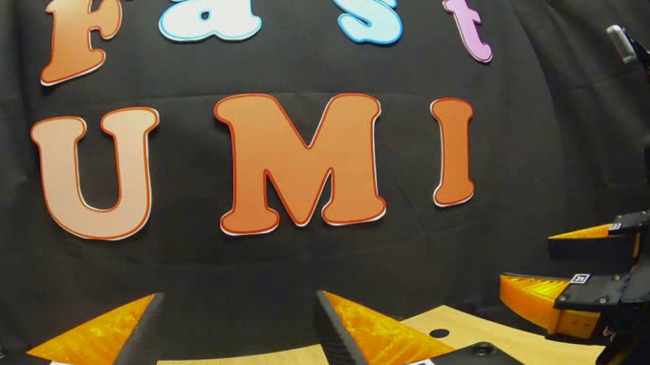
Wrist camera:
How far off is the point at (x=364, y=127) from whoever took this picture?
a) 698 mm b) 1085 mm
a
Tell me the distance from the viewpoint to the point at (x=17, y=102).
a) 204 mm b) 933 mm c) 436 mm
c
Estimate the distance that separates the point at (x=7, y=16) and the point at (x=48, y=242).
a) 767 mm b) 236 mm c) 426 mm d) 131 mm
a
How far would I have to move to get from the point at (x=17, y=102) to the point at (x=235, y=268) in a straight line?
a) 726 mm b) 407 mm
a
